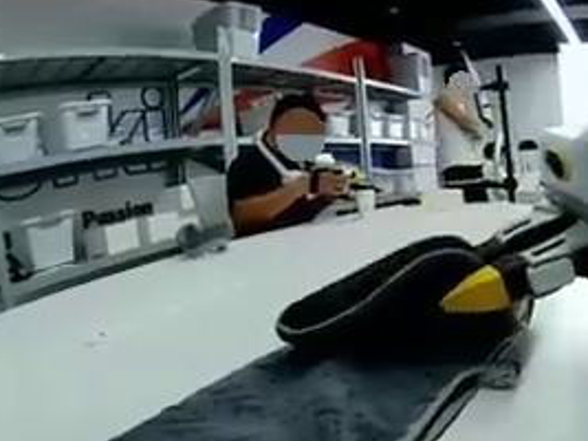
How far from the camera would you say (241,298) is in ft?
2.24

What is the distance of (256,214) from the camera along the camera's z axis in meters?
1.75

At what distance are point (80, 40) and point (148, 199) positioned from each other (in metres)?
1.28

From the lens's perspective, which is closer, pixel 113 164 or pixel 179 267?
pixel 179 267

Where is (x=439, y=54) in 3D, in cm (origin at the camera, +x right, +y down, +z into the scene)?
(178.6, -231.1, 578.1)

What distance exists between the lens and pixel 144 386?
0.39m

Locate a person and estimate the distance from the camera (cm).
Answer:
(285, 170), 176.3 cm

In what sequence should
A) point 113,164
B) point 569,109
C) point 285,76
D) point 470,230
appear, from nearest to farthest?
point 470,230 < point 113,164 < point 285,76 < point 569,109

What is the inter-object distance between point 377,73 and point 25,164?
4.28 metres

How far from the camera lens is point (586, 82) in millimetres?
5002

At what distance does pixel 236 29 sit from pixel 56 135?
1509mm

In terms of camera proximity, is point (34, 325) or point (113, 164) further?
point (113, 164)

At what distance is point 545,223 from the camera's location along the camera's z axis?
32.9 cm

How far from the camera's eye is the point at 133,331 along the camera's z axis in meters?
0.59

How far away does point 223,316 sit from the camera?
23.53 inches

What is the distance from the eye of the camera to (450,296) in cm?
31.1

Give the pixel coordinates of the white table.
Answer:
(34, 382)

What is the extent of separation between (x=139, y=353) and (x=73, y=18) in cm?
311.9

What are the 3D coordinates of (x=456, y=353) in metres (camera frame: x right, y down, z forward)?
(0.127, 0.102, 0.337)
